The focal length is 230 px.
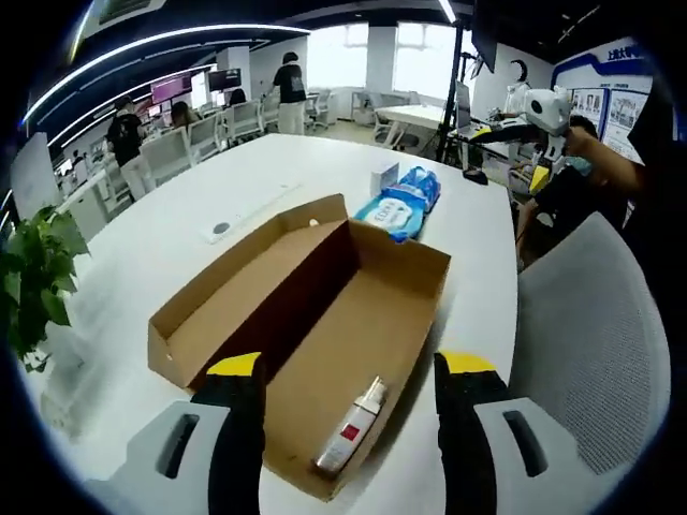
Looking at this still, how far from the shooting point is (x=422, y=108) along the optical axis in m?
2.437

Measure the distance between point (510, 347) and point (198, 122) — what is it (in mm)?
2681

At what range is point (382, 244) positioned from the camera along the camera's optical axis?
30.6 centimetres

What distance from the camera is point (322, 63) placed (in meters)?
3.951

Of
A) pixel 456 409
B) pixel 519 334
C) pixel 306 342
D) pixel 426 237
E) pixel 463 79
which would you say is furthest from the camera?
pixel 463 79

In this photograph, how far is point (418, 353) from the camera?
183 mm

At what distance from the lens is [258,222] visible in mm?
454

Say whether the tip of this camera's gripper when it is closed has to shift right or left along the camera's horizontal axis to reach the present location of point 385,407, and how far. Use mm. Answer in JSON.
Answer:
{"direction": "right", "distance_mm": 35}

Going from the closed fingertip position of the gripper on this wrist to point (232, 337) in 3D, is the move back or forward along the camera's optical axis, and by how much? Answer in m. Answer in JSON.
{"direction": "forward", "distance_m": 0.055}

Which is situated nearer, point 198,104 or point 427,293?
point 427,293

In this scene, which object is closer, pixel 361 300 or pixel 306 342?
pixel 306 342

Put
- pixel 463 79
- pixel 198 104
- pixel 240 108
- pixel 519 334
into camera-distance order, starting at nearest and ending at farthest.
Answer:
pixel 519 334
pixel 463 79
pixel 240 108
pixel 198 104

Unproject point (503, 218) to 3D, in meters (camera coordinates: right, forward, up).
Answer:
(0.414, 0.513, 0.099)

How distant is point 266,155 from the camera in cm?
78.0

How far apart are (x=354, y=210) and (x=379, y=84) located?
195.26 inches

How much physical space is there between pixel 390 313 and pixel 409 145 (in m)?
2.421

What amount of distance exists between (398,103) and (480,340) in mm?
4711

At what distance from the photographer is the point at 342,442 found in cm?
16.1

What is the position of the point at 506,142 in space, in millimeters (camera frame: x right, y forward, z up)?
(275, 299, 201)

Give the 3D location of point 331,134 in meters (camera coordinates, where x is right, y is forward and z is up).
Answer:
(-0.382, 3.777, 2.222)

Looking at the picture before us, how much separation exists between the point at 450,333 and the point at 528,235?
91.0cm

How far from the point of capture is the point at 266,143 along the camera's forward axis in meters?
0.917

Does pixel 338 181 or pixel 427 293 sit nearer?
pixel 427 293

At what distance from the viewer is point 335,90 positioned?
422.7 centimetres

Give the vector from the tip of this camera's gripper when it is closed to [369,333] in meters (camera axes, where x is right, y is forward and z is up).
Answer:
(0.026, 0.159, -0.051)

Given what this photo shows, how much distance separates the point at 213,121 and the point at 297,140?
5.865 ft

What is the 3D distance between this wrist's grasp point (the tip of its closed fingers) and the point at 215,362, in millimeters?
137
